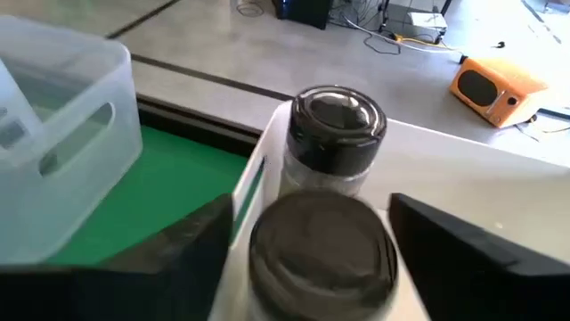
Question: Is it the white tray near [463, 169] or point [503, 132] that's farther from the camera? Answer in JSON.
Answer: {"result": "point [503, 132]"}

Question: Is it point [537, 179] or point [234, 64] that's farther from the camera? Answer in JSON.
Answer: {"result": "point [234, 64]"}

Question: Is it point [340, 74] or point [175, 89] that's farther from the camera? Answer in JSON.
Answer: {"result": "point [340, 74]"}

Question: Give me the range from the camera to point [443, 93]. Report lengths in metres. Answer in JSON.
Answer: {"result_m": 1.98}

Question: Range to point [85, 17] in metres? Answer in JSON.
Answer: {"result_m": 2.12}

